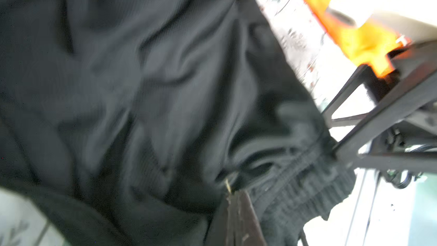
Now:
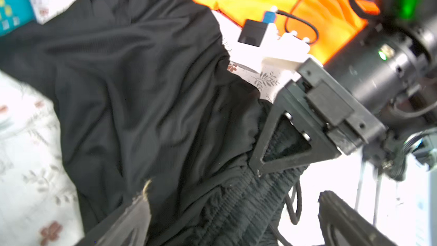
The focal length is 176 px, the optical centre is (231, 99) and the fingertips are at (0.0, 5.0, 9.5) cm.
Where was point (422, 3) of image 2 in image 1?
out of view
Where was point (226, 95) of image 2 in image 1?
[248, 40]
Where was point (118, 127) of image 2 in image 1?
[74, 20]
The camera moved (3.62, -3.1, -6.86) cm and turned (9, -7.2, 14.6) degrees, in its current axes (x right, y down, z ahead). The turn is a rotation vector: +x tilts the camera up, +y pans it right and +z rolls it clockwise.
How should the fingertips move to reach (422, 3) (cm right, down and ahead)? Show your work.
Same point in image 1: out of view, so can't triangulate
Depth ~ 10.6 cm
Right of the camera ~ 11.5 cm
Down from the camera ~ -5.4 cm
From the fingertips = (right, down, depth) - fingertips = (11.5, -5.4, 10.6) - (0.0, 5.0, 9.5) = (11.5, -10.4, 1.1) cm
Is that point where the fingertips would close? no
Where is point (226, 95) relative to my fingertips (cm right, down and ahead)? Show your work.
Same point in image 1: (248, 40)
Lens distortion: small
With the camera's turn undone = (248, 40) rotated by (-9, 7.2, -14.6) degrees = (258, 64)
Parallax in x = 258 - 226 = 32 px
Pixels from centre = 258 - 231 = 27 px
Depth = (focal length * move right - pixels from centre * move ahead) / parallax = (176 * 3.62 - 27 * (-6.86)) / 32 = (637.12 - (-185.22)) / 32 = 822.34 / 32 = 25.7 cm
Right of the camera = (x - centre x) * depth / focal length = (226 - 231) * 25.7 / 176 = -0.7 cm
Down from the camera = (y - centre y) * depth / focal length = (95 - 99) * 25.7 / 176 = -0.6 cm
From the fingertips = (right, down, depth) - fingertips = (-0.7, -0.6, 25.7) - (0.0, 5.0, 9.5) = (-0.7, -5.6, 16.2) cm
Is that point where the fingertips would close? no
